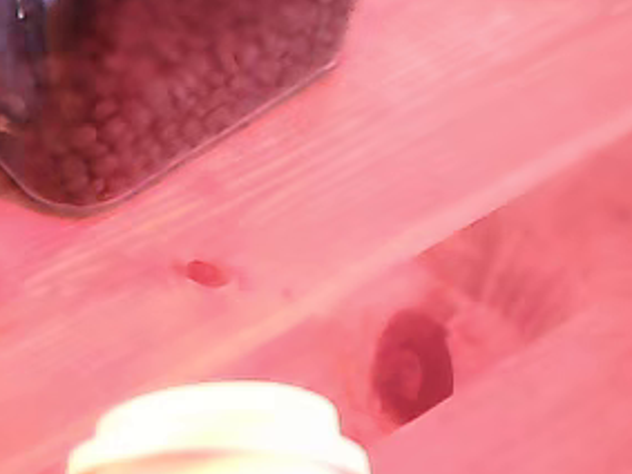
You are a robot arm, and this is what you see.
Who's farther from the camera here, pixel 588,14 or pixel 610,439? Pixel 588,14
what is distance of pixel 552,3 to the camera Approx. 40.5 cm
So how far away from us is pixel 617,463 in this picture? Approx. 29.7 cm
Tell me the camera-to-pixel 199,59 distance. Approx. 30.1 cm
